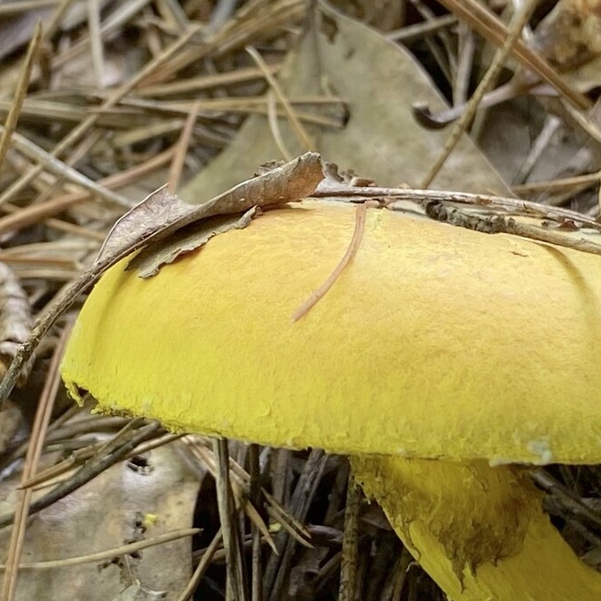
Which one is farther, camera-wise: the dry brown leaf @ (219,208) or the mushroom stem?
=> mushroom stem
Estimate how far from the lens the dry stick @ (580,243) is. [centimetres] Leave out the unit.
=> 13.4
What distance is the mushroom cap from the camera at in centimetres? Leave out the unit.
=> 11.7
How long would a straight line from the mushroom cap @ (452,345) to the dry brown leaf @ (219,208) be in centimetres? Leave out the unit.
=> 4.2
Could you work out the distance between the mushroom stem @ (515,569) and the dry stick @ (580,243) in centimetres? Leave out the unit.
=> 5.2
